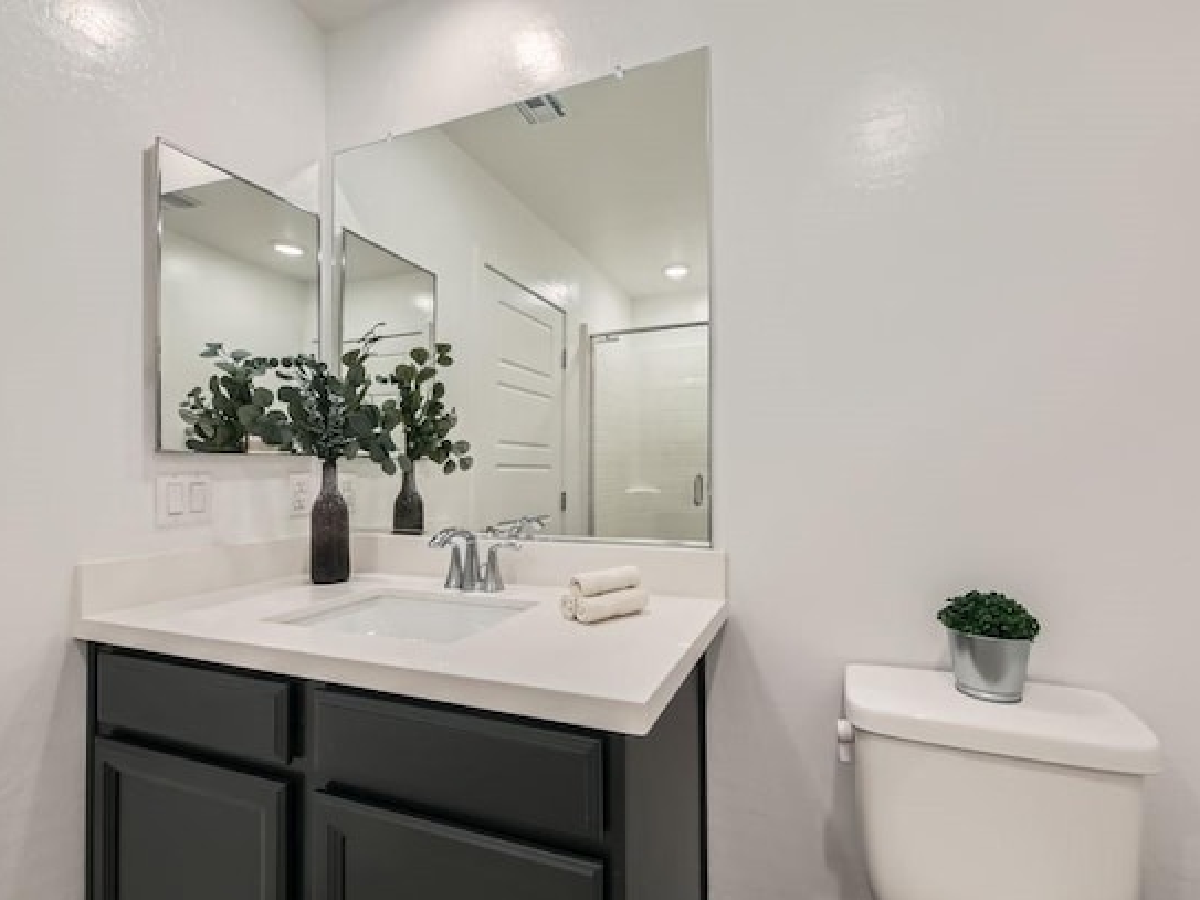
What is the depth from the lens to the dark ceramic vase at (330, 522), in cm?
141.4
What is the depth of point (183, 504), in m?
1.258
